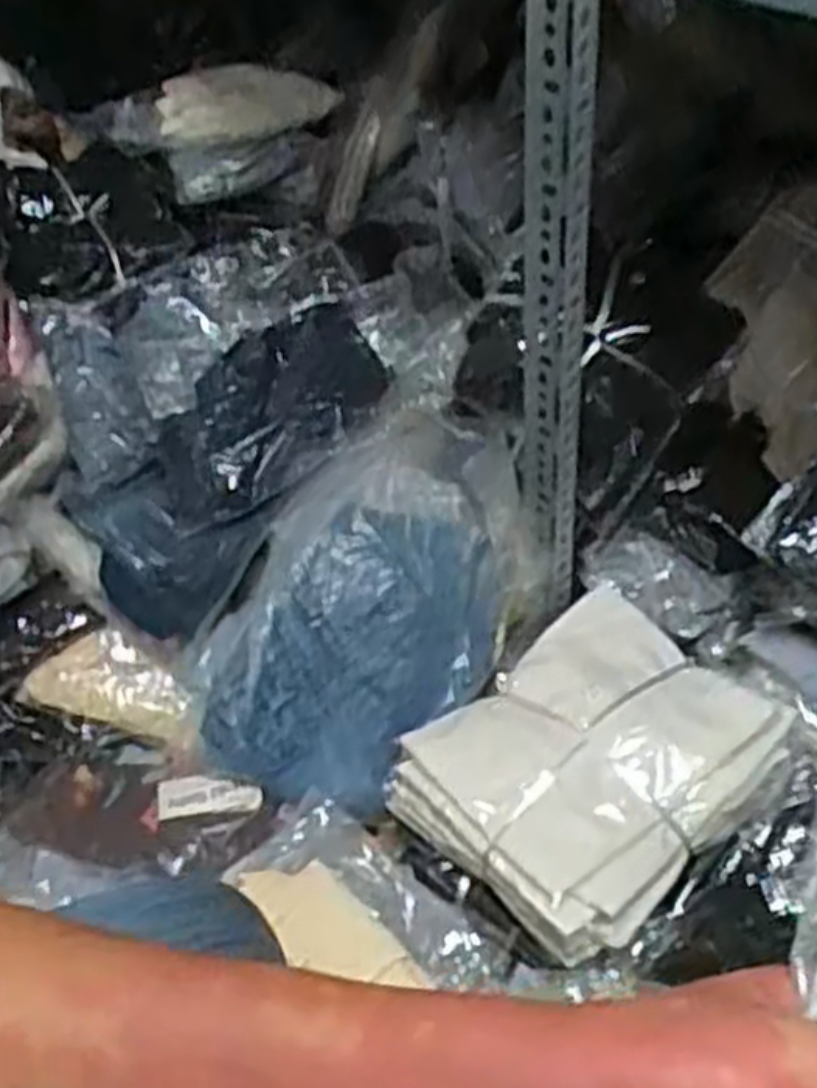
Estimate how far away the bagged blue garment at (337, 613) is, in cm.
103.8
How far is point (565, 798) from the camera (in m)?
0.91
